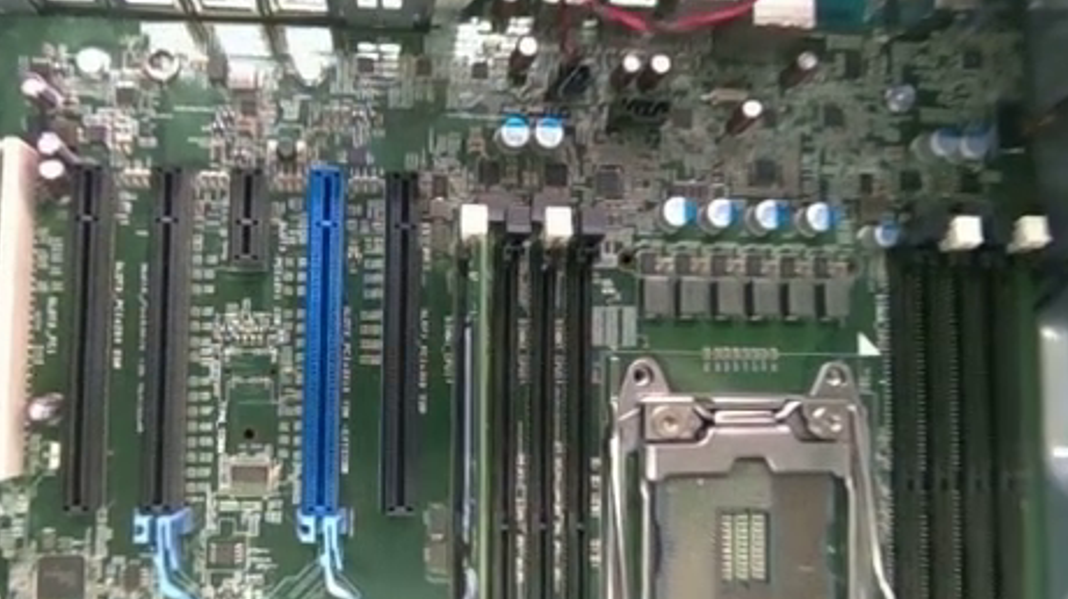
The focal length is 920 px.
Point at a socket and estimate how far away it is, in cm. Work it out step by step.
Location: (739, 542)
Edges: (604, 542), (878, 548)
Apparent size = √((878 - 604)² + (548 - 542)²) = 274 px
Actual size ≈ 7.9 cm
Distance = focal length · actual size / apparent size = 920 · 7.9 / 274 = 26.5 cm
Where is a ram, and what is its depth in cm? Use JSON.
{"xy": [470, 451], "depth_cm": 24.8}
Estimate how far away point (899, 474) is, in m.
0.258
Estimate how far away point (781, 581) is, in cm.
25.2
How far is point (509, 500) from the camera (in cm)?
24.7
